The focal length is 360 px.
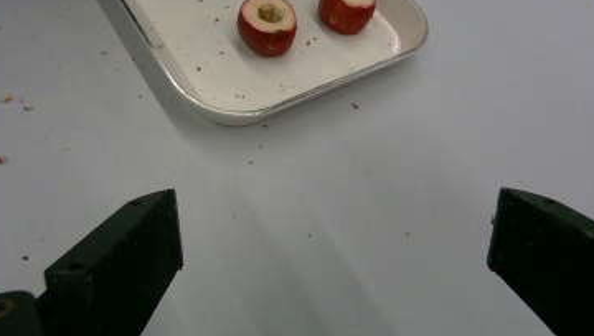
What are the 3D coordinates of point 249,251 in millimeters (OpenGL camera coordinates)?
(-19, -33, -141)

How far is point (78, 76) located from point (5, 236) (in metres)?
0.074

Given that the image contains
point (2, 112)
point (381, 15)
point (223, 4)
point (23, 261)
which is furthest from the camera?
point (381, 15)

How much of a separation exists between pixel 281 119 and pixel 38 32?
11.8 cm

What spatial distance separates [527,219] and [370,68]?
116 millimetres

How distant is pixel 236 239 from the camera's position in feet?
0.466

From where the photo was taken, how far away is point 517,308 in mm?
155

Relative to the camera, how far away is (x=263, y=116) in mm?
153

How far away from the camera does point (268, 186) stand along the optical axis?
0.156 m

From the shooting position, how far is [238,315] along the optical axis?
0.129 meters

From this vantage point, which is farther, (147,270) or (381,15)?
(381,15)

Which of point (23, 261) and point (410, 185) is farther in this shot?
point (410, 185)

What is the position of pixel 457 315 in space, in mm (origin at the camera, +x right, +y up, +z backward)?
(68, -62, -147)

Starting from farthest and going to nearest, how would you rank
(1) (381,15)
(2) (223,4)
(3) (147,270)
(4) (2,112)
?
(1) (381,15) → (2) (223,4) → (4) (2,112) → (3) (147,270)

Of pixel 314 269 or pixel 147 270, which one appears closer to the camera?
pixel 147 270

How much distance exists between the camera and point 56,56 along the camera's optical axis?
0.163 m

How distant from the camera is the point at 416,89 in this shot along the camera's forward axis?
0.205 m

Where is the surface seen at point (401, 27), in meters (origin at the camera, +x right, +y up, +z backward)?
(0.063, 0.085, -0.217)

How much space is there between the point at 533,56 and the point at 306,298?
0.234 m

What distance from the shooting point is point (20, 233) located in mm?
126

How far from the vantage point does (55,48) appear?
165 millimetres

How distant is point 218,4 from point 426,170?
141 millimetres

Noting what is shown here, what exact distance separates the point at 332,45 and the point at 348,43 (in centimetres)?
1.1
